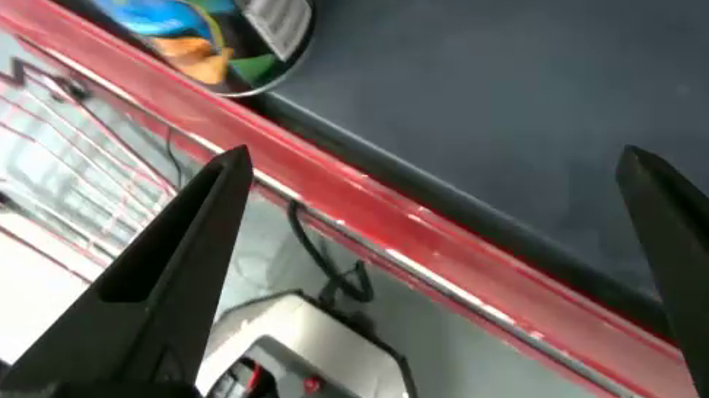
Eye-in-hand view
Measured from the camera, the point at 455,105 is 0.183 m away.
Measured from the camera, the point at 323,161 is 0.193 m away.
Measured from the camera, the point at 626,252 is 0.159 m away.
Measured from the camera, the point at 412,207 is 0.181 m away.
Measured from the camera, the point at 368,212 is 0.198 m away.
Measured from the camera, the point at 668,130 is 0.165 m away.
